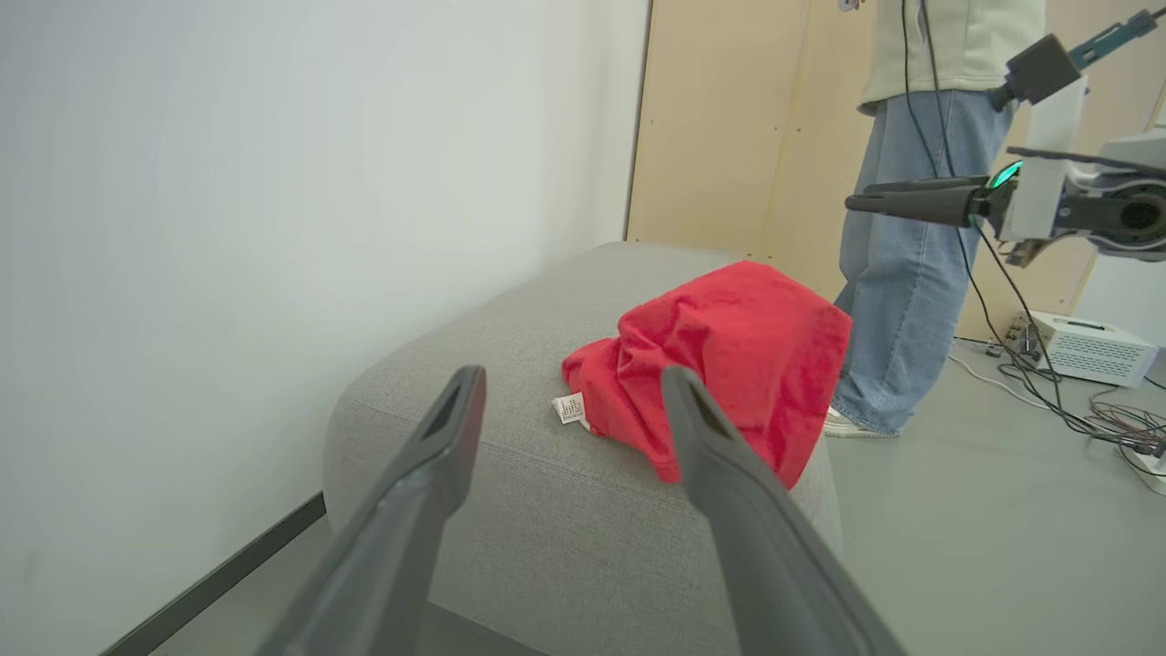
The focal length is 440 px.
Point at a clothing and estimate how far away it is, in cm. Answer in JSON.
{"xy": [747, 345], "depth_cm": 38.1}
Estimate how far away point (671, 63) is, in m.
1.82
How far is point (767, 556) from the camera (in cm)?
6.3
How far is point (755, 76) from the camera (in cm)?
174.5
